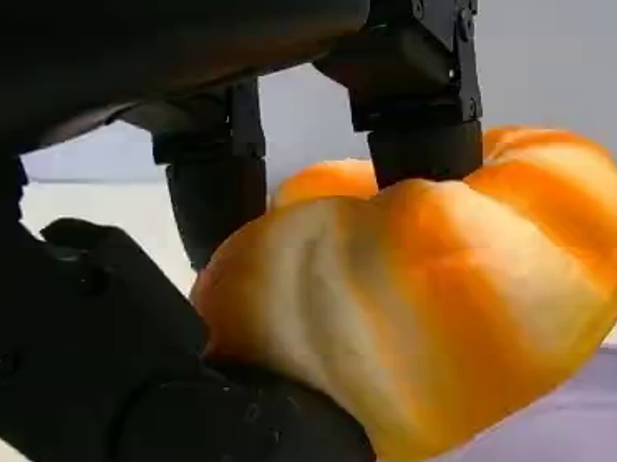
Operator: What distance is the surface at column 145, row 214 from the camera at in inches?
Robot: 18.5 inches
Operator: What's the z-distance of the surface at column 135, row 206 from the camera in inches?
Robot: 19.1 inches
Operator: In three-dimensional space, how far apart are the surface at column 48, row 189 and the surface at column 135, row 206 in inches?
Robot: 3.6 inches
Operator: Please report the distance between the lens and the surface at column 48, row 189. (Unit: inches)
Robot: 20.8 inches
Operator: Please tell me the depth of the surface at column 531, row 439 as seen from the camera. (Unit: inches)
Robot: 9.6 inches
Operator: The surface at column 38, row 171 vs the surface at column 587, row 17: is the first one farther from the camera? (Y/N)
Robot: Y
